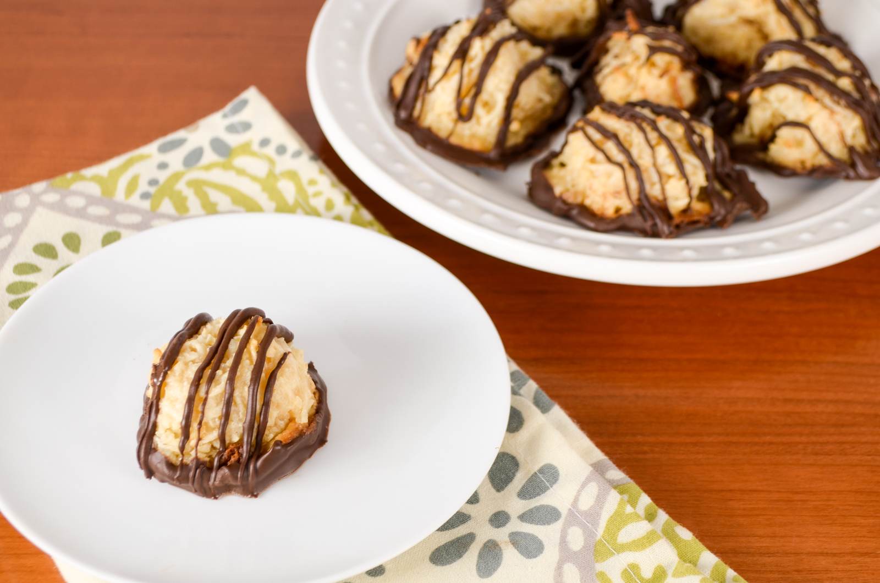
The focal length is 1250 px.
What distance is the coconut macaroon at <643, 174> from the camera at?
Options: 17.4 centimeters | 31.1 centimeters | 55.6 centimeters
31.1 centimeters

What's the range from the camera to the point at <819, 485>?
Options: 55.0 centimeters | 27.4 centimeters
27.4 centimeters

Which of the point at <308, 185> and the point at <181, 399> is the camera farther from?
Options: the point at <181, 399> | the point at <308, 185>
the point at <308, 185>

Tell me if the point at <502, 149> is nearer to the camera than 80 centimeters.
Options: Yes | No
Yes

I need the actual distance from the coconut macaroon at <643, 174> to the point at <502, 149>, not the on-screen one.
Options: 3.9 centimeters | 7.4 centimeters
3.9 centimeters

